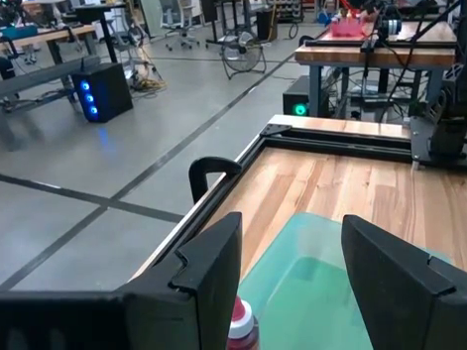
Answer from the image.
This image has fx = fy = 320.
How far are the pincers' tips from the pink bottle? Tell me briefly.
18.7 cm from the fingertips.
